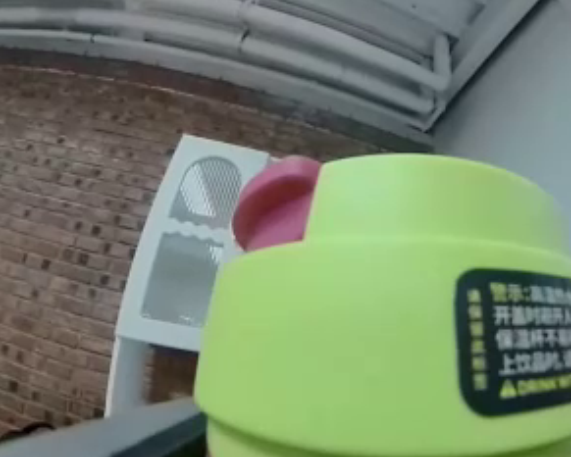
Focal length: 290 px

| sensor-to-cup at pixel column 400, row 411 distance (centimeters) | 4 |
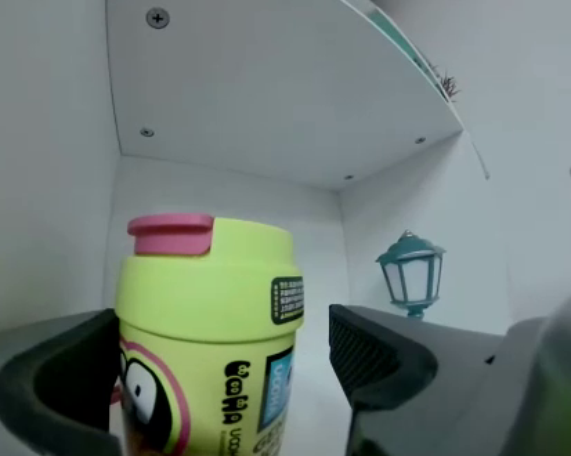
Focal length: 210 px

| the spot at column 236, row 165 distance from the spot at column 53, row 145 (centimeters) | 23 |
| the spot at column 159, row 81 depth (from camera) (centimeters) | 12 |
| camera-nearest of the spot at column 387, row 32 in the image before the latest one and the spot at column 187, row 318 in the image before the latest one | spot at column 187, row 318 in the image before the latest one |
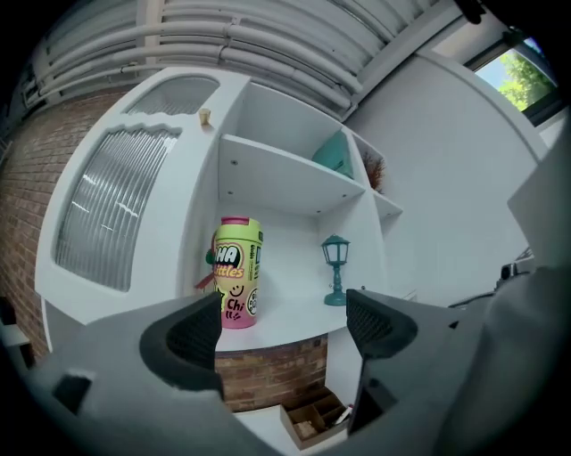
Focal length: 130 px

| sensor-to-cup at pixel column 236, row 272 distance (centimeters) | 19 |
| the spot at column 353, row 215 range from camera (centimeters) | 39 |
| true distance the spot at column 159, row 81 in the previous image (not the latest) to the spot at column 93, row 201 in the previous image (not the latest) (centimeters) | 11 |
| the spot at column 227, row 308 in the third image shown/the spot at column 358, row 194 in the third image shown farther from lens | spot at column 358, row 194 in the third image shown |
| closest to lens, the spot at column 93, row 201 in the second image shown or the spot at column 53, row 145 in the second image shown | spot at column 53, row 145 in the second image shown |
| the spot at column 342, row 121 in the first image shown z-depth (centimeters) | 164 |
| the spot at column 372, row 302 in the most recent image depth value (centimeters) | 6 |
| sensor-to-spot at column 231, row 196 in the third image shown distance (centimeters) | 39 |
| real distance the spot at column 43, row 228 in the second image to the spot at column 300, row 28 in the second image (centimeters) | 19 |
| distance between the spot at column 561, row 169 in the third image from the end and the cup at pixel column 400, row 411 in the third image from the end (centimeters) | 109 |
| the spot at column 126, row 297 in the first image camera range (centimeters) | 83 |
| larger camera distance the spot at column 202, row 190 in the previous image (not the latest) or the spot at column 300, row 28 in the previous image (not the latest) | spot at column 202, row 190 in the previous image (not the latest) |
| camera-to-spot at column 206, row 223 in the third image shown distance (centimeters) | 25 |
